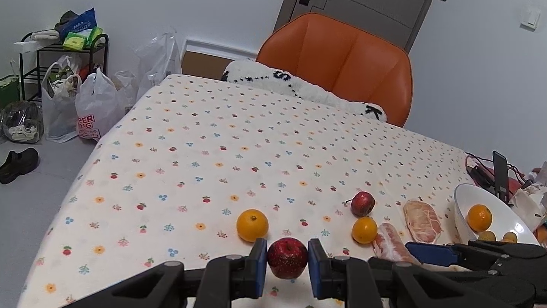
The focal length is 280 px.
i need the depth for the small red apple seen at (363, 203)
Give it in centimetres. 28.0 cm
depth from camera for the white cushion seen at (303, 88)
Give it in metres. 0.765 m
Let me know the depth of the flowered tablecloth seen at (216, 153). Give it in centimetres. 29.9 cm
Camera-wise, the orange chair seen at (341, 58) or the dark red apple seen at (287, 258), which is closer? the dark red apple
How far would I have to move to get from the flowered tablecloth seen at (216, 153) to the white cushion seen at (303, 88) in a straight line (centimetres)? 53.1 cm
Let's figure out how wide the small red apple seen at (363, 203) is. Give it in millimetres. 27 mm
